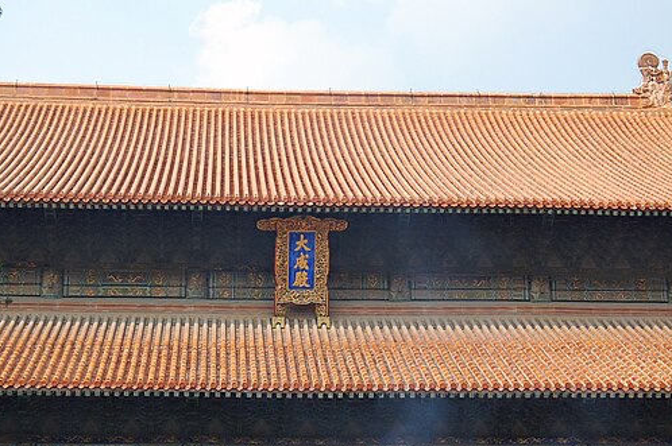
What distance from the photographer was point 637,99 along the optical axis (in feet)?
90.0

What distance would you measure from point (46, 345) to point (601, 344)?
9.63 meters

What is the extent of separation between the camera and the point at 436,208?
1960cm

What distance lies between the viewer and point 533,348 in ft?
64.1

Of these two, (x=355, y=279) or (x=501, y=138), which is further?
(x=501, y=138)

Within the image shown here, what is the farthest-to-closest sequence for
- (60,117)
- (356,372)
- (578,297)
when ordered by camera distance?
(60,117) > (578,297) > (356,372)

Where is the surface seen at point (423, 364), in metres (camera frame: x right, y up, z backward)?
(1.43, -2.34, -18.53)

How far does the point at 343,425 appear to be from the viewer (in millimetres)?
18842

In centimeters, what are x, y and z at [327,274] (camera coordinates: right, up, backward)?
(-17, -93, -2026)

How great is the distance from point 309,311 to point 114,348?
3.69 meters

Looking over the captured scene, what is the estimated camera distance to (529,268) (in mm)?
21317

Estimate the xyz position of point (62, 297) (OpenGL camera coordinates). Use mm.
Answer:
(-5003, -1358, -20158)

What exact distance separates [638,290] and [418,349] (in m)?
4.89

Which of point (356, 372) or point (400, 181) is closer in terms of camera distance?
point (356, 372)

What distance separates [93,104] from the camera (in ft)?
85.2

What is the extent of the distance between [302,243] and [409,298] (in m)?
2.31

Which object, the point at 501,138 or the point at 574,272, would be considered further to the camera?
the point at 501,138

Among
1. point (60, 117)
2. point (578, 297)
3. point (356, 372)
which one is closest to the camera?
point (356, 372)

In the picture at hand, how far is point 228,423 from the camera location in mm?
18625

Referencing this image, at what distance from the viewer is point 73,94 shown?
2600 cm

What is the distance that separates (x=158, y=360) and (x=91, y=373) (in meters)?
1.29

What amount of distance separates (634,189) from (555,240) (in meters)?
2.04

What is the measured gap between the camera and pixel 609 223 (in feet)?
68.4
